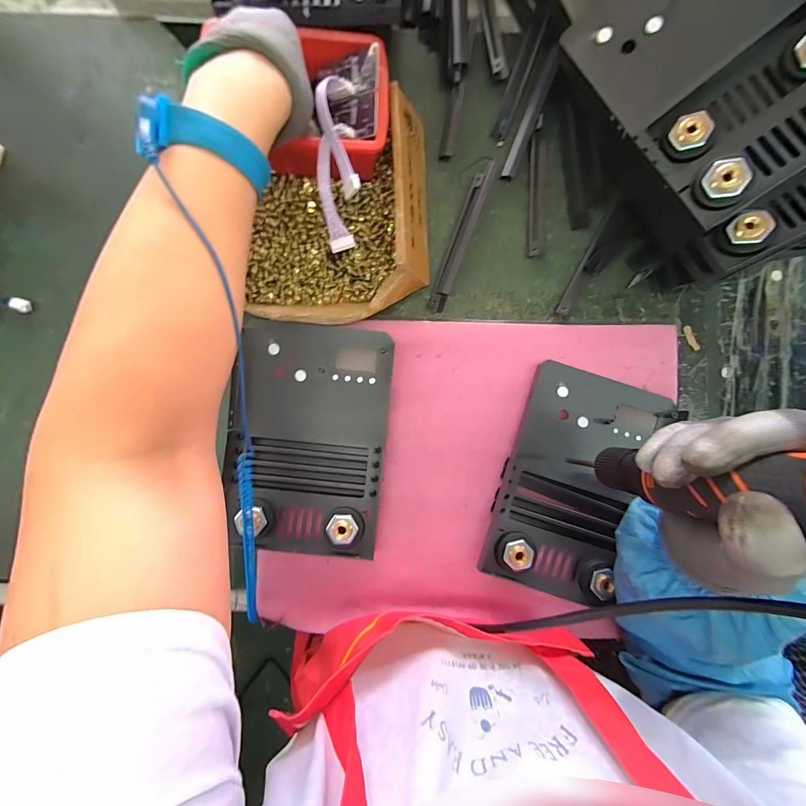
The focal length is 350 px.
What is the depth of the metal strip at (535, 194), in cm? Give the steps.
Edges: (537, 120), (537, 257)
Real size ≈ 14.5 cm
Size in the image = 257 - 120 = 137 px
Depth = focal length × real size / size in the image = 350 × 14.5 / 137 = 37.0 cm
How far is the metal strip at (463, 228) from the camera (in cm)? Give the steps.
Edges: (489, 161), (434, 312)
Real size ≈ 16.8 cm
Size in the image = √((489 - 434)² + (312 - 161)²) = 161 px
Depth = focal length × real size / size in the image = 350 × 16.8 / 161 = 36.5 cm
